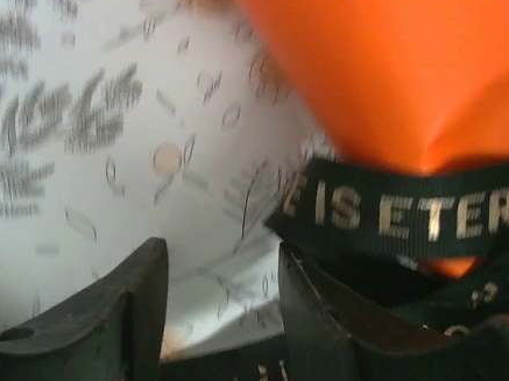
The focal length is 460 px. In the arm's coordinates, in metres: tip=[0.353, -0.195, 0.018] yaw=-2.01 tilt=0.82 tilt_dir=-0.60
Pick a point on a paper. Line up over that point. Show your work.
Paper: at (409, 28)
Where the gripper would land: (218, 245)
Offset right in the picture ≈ 0.031 m
Offset up in the picture ≈ 0.057 m
Picture right, in the arm's axes = (cos(yaw), sin(yaw)) = (cos(-2.01), sin(-2.01)) = (-0.425, -0.905)
Picture up, in the arm's axes = (-sin(yaw), cos(yaw)) = (0.905, -0.425)
Move = offset right × picture right + offset up × picture up = 0.031 × (-0.425, -0.905) + 0.057 × (0.905, -0.425) = (0.038, -0.052) m
Target = tip + move = (0.353, -0.195) + (0.038, -0.052) = (0.391, -0.247) m
Distance to move = √(0.038² + (-0.052)²) = 0.064 m
Already lined up (within 0.02 m)? 0.064 ≥ 0.02, so no
